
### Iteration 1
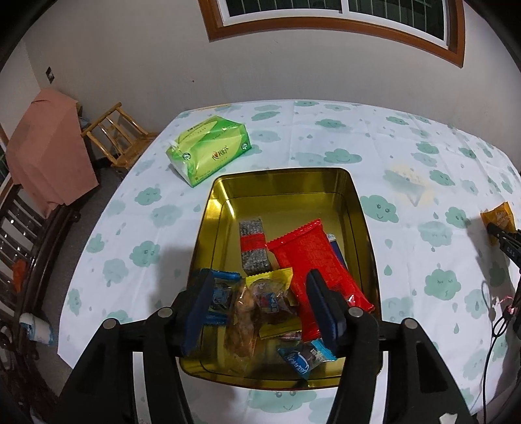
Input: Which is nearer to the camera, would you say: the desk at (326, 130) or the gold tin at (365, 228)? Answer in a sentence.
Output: Out of the desk at (326, 130) and the gold tin at (365, 228), closest to the camera is the gold tin.
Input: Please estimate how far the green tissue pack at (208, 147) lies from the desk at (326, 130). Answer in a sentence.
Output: The 3D distance between the green tissue pack at (208, 147) and the desk at (326, 130) comes to 23.8 centimeters.

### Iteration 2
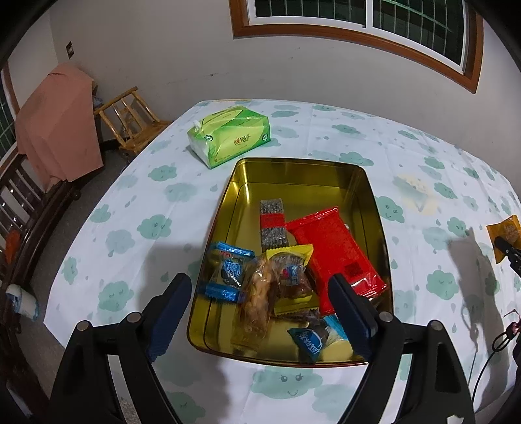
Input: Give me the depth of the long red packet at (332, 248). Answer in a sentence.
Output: Relative to the camera, the long red packet at (332, 248) sits at a depth of 17.5 centimeters.

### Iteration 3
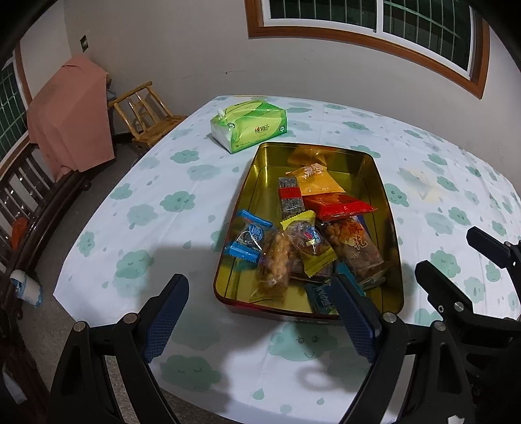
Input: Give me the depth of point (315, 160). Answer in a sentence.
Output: Point (315, 160) is at a depth of 29.8 centimeters.
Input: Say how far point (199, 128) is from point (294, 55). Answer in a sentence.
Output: The segment joining point (199, 128) and point (294, 55) has a length of 90.9 centimeters.
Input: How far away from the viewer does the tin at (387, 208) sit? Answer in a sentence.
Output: The distance from the camera to the tin at (387, 208) is 20.0 centimeters.
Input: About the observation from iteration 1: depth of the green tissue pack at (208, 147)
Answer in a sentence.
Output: The range from the camera to the green tissue pack at (208, 147) is 31.1 centimeters.
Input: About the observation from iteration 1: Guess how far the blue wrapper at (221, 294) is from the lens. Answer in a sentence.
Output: The camera sees the blue wrapper at (221, 294) at a depth of 19.5 centimeters.
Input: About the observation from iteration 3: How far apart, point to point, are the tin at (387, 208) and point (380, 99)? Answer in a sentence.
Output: The actual distance between the tin at (387, 208) and point (380, 99) is close to 113.5 centimeters.
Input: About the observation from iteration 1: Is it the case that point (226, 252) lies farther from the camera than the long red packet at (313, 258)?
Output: yep
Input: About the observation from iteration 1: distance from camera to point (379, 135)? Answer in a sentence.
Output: Point (379, 135) lies at roughly 34.4 centimeters from the camera.
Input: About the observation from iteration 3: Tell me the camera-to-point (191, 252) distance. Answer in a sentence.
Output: Along the camera's viewing axis, point (191, 252) is 24.3 centimeters out.
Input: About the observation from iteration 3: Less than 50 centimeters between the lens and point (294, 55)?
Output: nope
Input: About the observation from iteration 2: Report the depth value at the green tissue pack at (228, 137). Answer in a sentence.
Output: Measured from the camera, the green tissue pack at (228, 137) is 31.8 centimeters away.
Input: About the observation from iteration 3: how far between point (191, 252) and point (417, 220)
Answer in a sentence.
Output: The actual distance between point (191, 252) and point (417, 220) is close to 33.6 centimeters.
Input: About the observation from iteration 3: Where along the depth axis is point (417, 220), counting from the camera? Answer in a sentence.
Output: From where the picture was taken, point (417, 220) is about 24.3 centimeters away.
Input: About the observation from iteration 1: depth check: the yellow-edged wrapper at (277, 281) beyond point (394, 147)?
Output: nope
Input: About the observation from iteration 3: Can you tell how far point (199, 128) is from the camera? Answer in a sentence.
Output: Measured from the camera, point (199, 128) is 45.3 centimeters away.
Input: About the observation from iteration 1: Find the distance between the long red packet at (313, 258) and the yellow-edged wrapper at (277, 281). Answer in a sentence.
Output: The estimated distance from the yellow-edged wrapper at (277, 281) to the long red packet at (313, 258) is 3.9 centimeters.
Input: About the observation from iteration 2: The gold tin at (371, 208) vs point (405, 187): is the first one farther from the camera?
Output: nope
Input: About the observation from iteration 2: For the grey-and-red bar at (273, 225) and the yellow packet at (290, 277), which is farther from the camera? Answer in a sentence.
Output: From the camera's viewpoint, the farther of the grey-and-red bar at (273, 225) and the yellow packet at (290, 277) is the grey-and-red bar.
